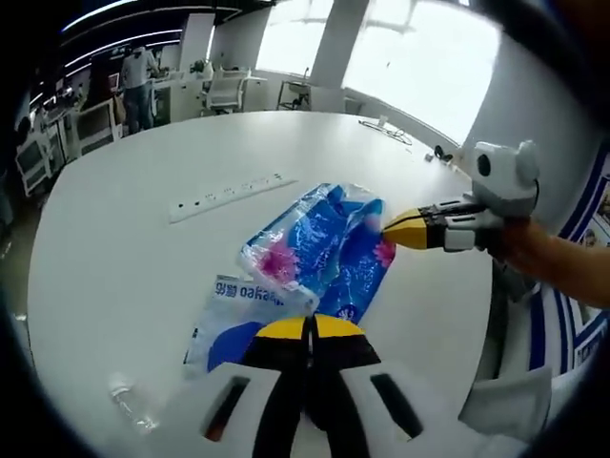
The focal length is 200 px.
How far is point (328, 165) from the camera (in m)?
0.566
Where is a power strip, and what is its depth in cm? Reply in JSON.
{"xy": [192, 207], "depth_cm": 32.3}
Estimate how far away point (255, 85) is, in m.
2.496
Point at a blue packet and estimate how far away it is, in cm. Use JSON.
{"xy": [322, 255], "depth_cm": 15.0}
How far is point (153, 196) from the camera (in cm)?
31.6
